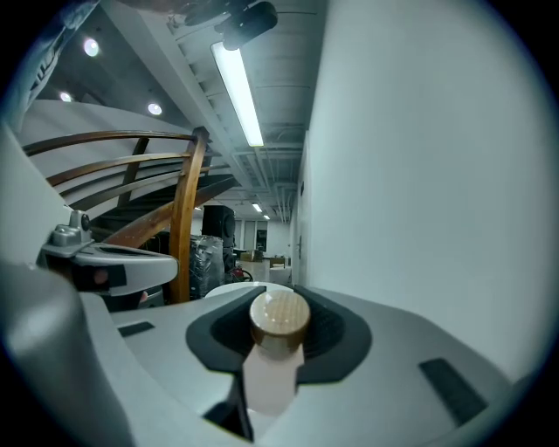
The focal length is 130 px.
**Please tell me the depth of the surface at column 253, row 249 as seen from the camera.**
354.4 cm

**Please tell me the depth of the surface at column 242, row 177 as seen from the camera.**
180.1 cm

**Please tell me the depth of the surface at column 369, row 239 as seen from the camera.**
20.3 cm

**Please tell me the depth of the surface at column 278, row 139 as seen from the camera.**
115.3 cm

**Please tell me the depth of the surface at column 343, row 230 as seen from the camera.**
31.5 cm

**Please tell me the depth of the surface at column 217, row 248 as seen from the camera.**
124.0 cm

